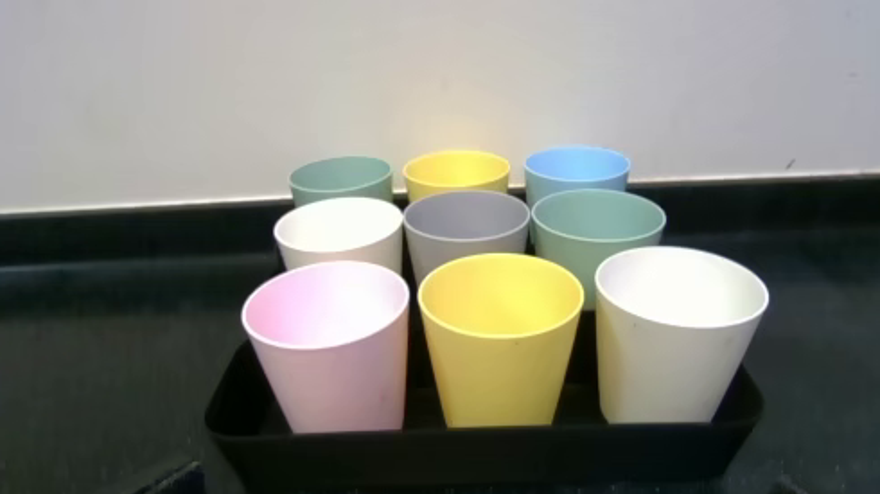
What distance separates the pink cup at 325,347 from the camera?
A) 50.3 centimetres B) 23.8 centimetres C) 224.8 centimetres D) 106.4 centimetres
B

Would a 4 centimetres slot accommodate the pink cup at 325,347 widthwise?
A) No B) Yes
A

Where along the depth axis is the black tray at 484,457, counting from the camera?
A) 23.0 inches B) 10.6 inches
B

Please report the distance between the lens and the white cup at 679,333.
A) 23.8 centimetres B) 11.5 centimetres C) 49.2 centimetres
A

